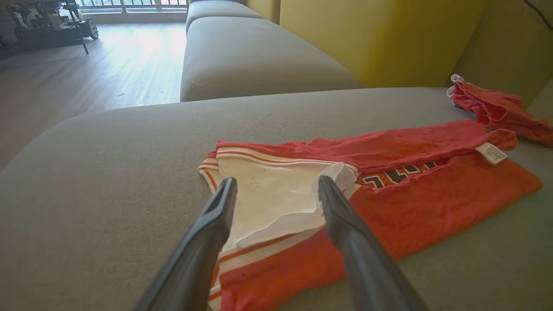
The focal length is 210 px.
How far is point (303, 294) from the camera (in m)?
0.171
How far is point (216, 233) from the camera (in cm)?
7.7
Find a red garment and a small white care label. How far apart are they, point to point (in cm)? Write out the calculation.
Red garment: at (496, 107), depth ~ 35.0 cm
Small white care label: at (490, 151), depth ~ 27.7 cm
Difference across the image ~ 12.3 cm
Depth difference = 35.0 - 27.7 = 7.3 cm
Straight-line distance = sqrt(difference across the image**2 + depth difference**2) = sqrt(12.3**2 + 7.3**2) = 14.3 cm
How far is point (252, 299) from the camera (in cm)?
15.0
